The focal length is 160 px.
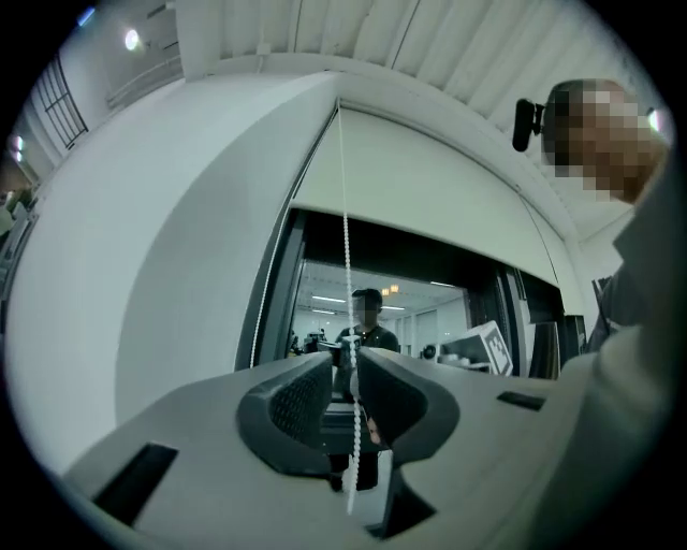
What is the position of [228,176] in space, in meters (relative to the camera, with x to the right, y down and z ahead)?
(-0.141, -0.118, 0.155)

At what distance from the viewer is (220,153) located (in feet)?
0.419

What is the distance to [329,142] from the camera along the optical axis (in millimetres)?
493

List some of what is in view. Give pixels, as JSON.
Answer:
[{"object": "roller blind", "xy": [429, 182]}, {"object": "bead chain", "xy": [347, 247]}]

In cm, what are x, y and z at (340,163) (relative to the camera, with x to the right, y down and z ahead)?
(-0.9, -34.3, 44.8)

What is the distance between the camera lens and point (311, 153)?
17.60 inches

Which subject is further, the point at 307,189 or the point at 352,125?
the point at 352,125

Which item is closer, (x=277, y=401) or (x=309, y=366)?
(x=277, y=401)

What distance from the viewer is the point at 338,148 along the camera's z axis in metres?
0.484

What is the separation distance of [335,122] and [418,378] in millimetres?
899

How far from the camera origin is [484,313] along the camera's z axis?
1.826 feet

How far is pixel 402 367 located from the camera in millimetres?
75

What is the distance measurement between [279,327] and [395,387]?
1.002 feet

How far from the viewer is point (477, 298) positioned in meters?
0.598

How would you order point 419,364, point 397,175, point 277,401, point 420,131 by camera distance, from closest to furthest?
point 277,401 < point 419,364 < point 397,175 < point 420,131

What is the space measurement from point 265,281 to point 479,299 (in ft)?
2.685

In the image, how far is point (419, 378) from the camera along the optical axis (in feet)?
0.205

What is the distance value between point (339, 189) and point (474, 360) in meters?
0.439
